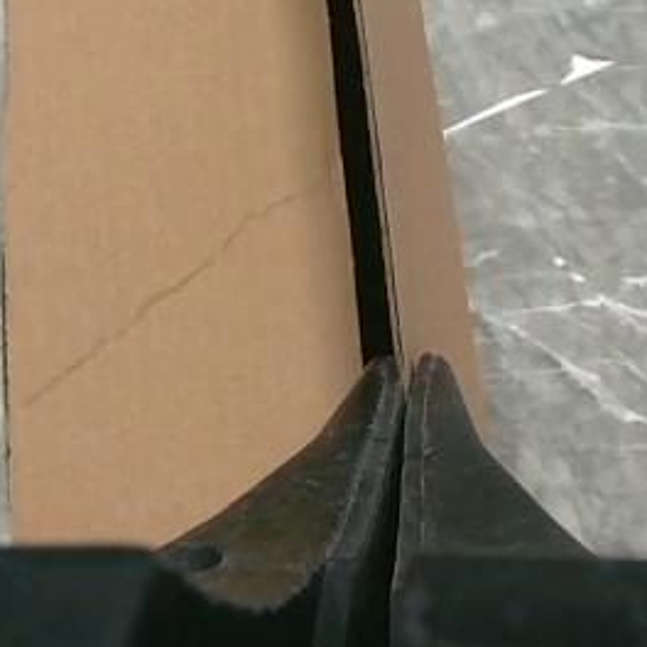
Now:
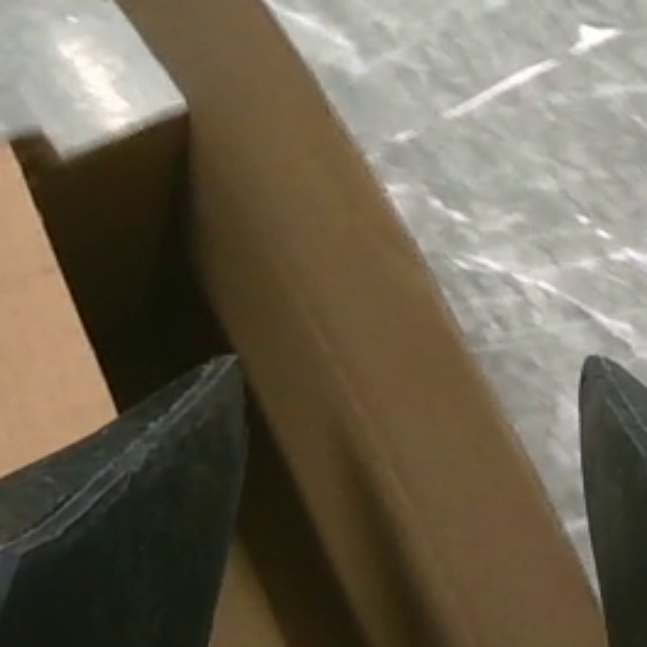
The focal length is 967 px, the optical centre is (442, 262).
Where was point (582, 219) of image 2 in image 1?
[558, 261]
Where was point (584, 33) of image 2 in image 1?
[575, 63]
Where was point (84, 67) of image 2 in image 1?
hidden
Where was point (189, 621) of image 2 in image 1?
on the gripper
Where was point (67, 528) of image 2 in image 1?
on the gripper
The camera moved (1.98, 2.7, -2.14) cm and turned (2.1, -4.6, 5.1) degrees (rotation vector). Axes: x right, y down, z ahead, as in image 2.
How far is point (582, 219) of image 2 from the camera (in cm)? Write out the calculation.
Same point in image 1: (558, 261)
Lens distortion: small
Without the rotation = (558, 261) rotated by (-2.1, 4.6, -5.1) degrees = (639, 283)
Shift in y = 283 - 219 = 64 px
Pixels from centre = 283 - 262 = 21 px
Depth = (focal length * move down - pixels from centre * move ahead) / shift = (967 * 2.7 - 21 * (-2.14)) / 64 = (2610.9 - (-44.94)) / 64 = 2655.84 / 64 = 41.5 cm
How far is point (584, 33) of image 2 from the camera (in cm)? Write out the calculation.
Same point in image 1: (575, 63)
Lens distortion: small
Without the rotation = (575, 63) rotated by (-2.1, 4.6, -5.1) degrees = (637, 83)
Shift in x = 637 - 584 = 53 px
Pixels from centre = 637 - 442 = 195 px
Depth = (focal length * move right - pixels from centre * move ahead) / shift = (967 * 1.98 - 195 * (-2.14)) / 53 = (1914.66 - (-417.3)) / 53 = 2331.96 / 53 = 44.0 cm
